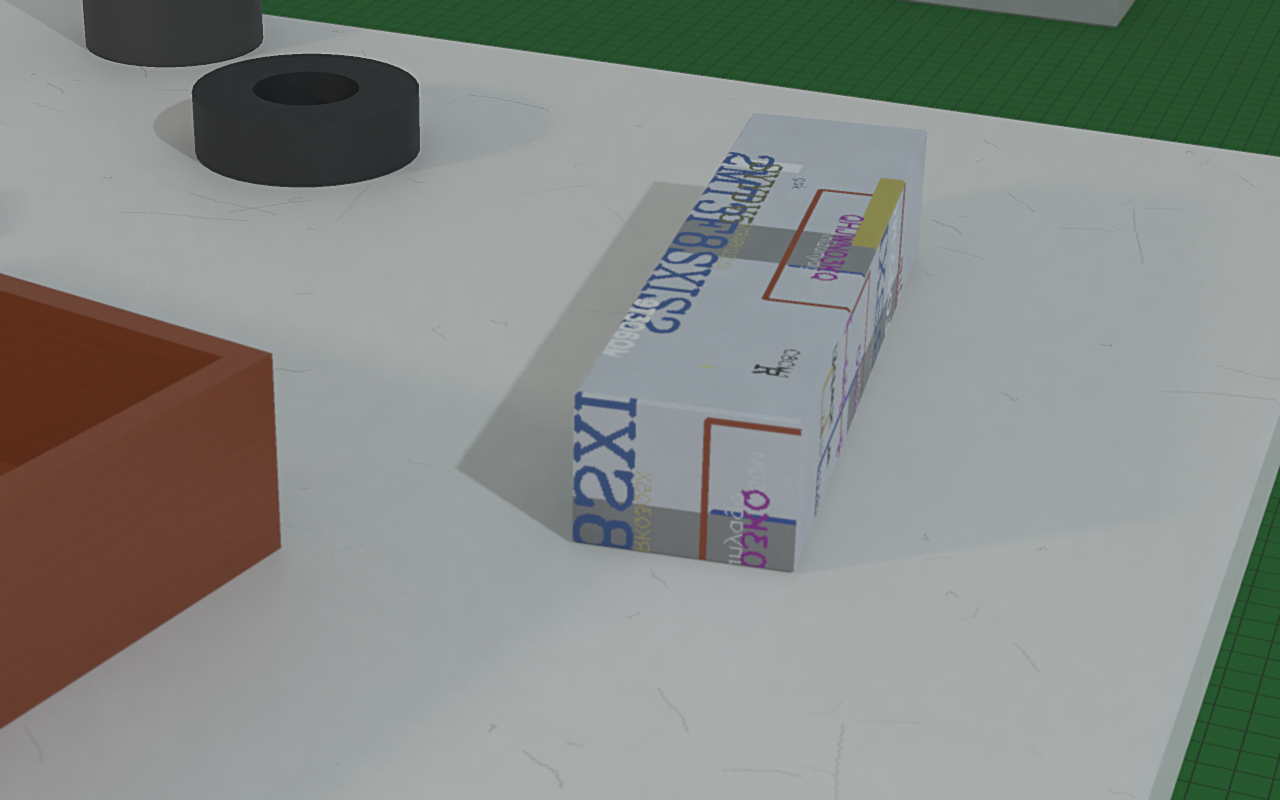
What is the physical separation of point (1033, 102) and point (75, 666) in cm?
275.1

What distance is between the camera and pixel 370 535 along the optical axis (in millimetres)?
536

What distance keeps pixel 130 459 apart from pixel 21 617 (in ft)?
0.12

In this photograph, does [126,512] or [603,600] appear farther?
[603,600]

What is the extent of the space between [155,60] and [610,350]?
13.29 inches

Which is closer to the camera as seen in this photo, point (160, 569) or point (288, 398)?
point (160, 569)

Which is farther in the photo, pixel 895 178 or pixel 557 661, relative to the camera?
pixel 895 178

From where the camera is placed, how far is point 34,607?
1.524ft

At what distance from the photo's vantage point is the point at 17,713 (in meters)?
0.47

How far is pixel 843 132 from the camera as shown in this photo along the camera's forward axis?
66.9cm

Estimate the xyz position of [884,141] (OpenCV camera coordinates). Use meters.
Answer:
(0.066, -0.069, 0.664)

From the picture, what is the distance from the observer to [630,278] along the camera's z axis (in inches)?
26.30

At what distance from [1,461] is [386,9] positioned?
293.1cm

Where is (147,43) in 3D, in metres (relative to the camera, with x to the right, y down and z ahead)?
(-0.163, -0.118, 0.818)

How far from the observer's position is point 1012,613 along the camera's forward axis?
51.2 cm

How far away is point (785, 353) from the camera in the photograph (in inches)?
21.20

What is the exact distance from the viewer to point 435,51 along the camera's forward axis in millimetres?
844
